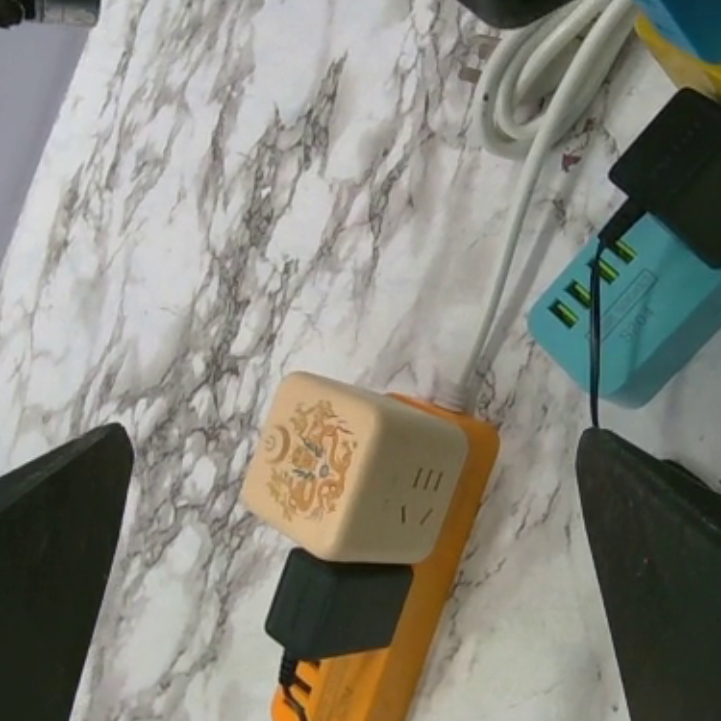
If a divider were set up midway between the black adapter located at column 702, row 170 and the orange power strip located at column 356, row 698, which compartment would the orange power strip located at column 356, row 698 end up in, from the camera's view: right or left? left
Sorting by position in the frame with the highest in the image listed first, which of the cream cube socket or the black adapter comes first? the black adapter
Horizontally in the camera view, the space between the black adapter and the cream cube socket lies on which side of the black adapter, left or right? left
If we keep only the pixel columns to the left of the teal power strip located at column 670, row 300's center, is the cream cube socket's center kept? yes
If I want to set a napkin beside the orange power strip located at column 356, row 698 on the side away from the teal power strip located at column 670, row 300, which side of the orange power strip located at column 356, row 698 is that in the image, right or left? left
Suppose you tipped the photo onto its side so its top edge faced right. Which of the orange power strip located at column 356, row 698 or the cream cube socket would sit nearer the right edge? the cream cube socket
